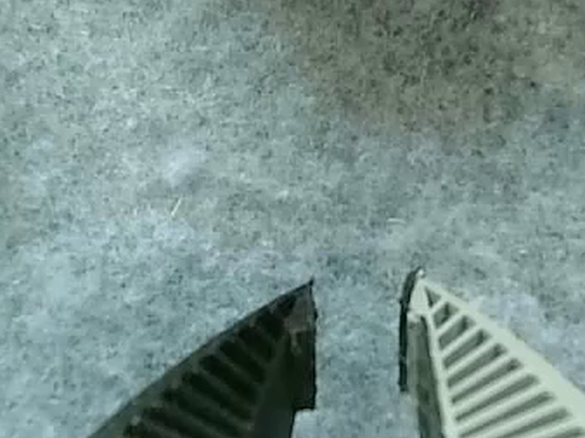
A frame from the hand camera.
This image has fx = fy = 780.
depth at pixel (x=565, y=134) ... 122 millimetres
pixel (x=122, y=437)/pixel (x=59, y=130) farther from lens ... Pixel (x=59, y=130)
depth at pixel (x=310, y=431) ... 130 millimetres
pixel (x=565, y=134)–pixel (x=310, y=431) distance ... 64 millimetres
depth to pixel (x=191, y=47) ... 137 millimetres
pixel (x=317, y=80) depth from viewpoint ... 132 millimetres
